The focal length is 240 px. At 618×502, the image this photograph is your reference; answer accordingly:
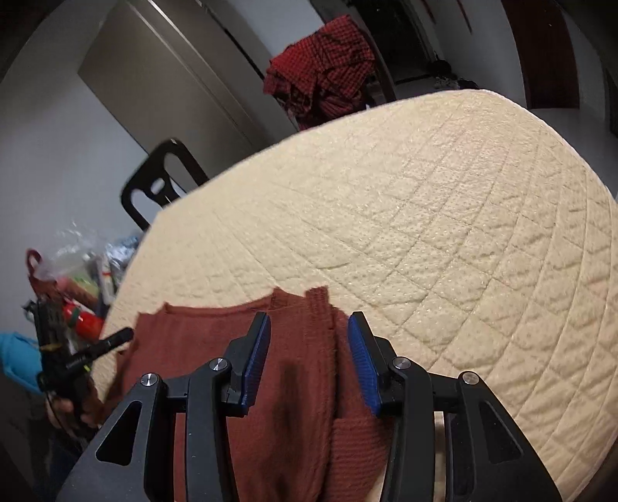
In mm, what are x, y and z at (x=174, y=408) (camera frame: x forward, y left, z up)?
(62, 47, -53)

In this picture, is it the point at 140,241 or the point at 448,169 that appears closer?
the point at 448,169

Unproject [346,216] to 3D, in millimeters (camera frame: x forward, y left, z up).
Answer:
(216, -36, 40)

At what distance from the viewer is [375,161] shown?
0.805 feet

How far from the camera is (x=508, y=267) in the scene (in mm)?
112

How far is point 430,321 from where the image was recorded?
12.6cm

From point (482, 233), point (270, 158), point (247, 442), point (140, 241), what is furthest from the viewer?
point (140, 241)

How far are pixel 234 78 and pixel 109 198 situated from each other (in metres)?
0.821

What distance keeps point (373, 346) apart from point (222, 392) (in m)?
0.060

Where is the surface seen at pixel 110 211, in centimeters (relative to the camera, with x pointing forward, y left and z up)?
(84.3, 95.7, 23.6)

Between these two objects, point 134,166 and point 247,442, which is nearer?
point 247,442

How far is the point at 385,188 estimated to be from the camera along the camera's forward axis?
0.212 meters

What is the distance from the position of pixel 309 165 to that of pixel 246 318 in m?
0.221

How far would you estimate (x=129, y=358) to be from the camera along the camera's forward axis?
238 mm

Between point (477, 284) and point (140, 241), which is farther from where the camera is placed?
point (140, 241)

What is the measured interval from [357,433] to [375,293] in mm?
92

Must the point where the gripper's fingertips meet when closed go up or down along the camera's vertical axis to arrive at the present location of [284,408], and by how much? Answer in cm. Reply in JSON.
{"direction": "down", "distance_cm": 5.4}

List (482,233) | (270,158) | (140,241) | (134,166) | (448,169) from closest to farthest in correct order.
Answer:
(482,233) < (448,169) < (270,158) < (140,241) < (134,166)

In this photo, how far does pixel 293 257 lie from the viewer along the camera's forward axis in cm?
22.0

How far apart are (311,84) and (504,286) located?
3.021 ft

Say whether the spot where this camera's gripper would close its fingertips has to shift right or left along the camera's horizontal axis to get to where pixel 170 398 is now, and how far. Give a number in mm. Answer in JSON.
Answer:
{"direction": "left", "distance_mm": 48}

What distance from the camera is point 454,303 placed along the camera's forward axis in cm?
12.3

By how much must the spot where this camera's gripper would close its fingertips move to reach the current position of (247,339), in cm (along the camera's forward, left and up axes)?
(-3.3, 2.7, 0.2)

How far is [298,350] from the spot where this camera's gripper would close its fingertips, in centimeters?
3.0

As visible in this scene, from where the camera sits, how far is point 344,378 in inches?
4.97

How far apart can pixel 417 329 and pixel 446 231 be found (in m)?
0.076

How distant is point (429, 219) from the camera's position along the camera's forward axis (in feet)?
0.548
